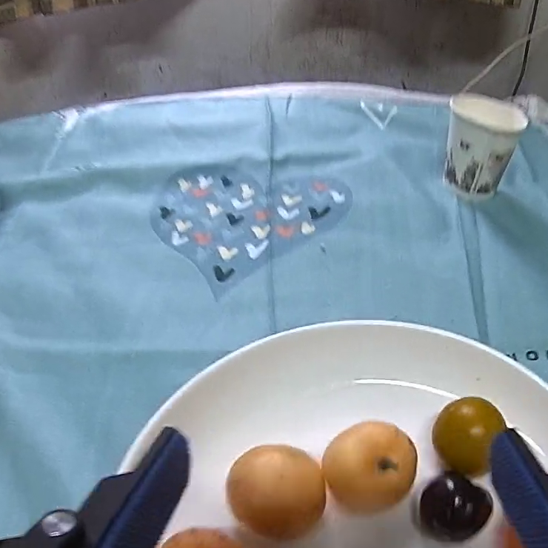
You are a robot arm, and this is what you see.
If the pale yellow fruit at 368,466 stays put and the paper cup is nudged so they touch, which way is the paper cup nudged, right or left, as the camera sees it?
left
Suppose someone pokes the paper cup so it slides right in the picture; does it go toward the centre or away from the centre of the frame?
away from the centre
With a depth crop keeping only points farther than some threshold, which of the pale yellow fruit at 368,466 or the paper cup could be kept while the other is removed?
the paper cup
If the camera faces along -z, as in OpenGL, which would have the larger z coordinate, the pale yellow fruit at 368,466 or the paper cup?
the pale yellow fruit
